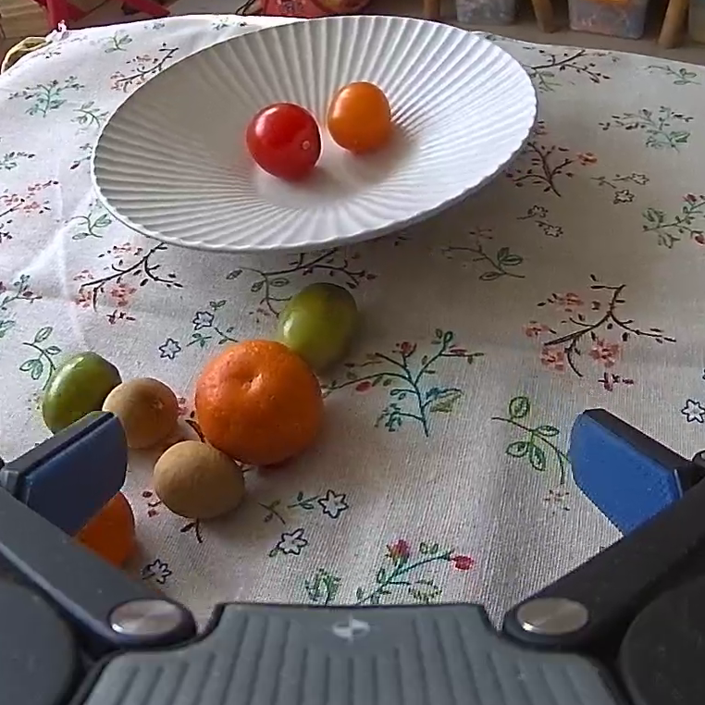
Does the orange tomato at (361, 126) measure under 6.8 cm across?

Yep

Does the red tomato at (284, 142) have a width below 2 cm?

Nope

in this photo, which way does the red tomato at (284, 142) have to slide to end up at the white ribbed plate at (176, 172): right or left?

Left

Compared with the white ribbed plate at (176, 172), which side is the orange tomato at (361, 126) on in the image, left or right?

Right

